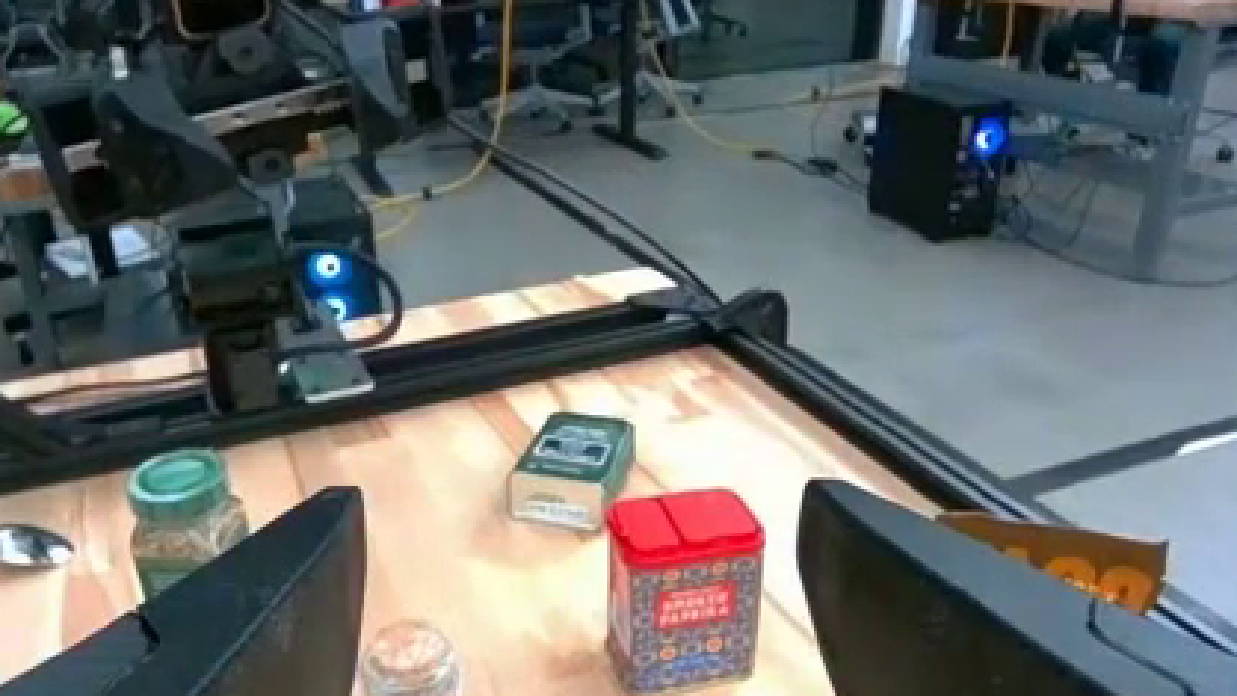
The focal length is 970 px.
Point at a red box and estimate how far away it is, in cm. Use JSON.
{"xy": [685, 537], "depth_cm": 41.9}
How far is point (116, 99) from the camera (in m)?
0.39
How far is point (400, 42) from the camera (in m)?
0.44
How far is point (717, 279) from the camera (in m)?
3.21
